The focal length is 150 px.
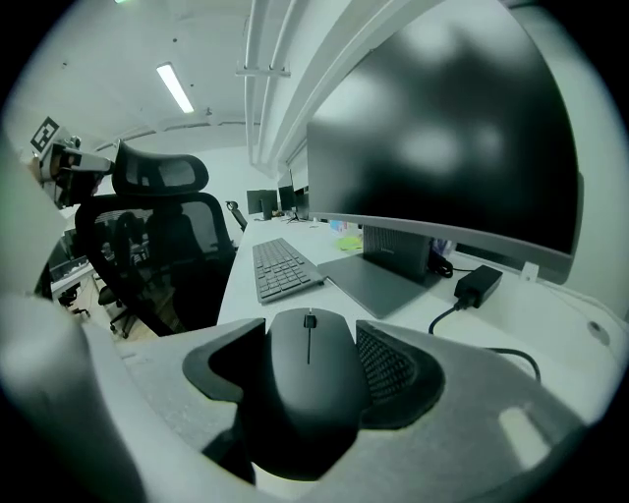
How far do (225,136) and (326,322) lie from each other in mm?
4587

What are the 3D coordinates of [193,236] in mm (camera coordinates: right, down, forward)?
(-417, -40, 445)

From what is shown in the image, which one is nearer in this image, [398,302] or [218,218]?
[398,302]

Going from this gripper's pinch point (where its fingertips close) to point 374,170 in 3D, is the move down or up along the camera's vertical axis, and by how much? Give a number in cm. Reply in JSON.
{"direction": "up", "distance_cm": 17.8}

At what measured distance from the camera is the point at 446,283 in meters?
0.232

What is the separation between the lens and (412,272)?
255mm

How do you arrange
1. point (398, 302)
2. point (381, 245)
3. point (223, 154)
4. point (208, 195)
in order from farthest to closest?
1. point (223, 154)
2. point (208, 195)
3. point (381, 245)
4. point (398, 302)

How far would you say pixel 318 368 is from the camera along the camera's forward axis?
6.2cm

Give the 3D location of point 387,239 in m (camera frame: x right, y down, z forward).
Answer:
(0.168, -0.018, 0.303)

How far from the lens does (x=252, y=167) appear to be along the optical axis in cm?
331.8

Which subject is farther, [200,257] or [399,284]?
[200,257]

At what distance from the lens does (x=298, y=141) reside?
186.5 cm

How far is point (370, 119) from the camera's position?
0.192 meters

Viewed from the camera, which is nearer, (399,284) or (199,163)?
(399,284)

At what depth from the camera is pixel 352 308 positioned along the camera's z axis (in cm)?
21.9

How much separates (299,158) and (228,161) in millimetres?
2150

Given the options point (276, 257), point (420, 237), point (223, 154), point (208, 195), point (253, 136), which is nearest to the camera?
point (420, 237)

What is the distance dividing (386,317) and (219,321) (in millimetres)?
260

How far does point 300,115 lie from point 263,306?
6.196 feet

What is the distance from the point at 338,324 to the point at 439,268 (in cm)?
30.4

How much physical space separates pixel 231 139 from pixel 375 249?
4384mm

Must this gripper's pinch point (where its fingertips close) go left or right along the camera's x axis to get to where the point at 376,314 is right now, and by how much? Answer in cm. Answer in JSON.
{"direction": "right", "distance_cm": 10.1}

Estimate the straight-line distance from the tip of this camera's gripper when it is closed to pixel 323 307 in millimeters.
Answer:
135

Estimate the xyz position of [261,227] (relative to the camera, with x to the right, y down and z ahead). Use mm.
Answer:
(-459, -189, 1344)

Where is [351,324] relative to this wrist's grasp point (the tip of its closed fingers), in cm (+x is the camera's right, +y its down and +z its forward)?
(6.3, 5.4, 8.1)

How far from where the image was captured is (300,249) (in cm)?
55.8

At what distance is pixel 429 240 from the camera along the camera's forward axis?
0.725 feet
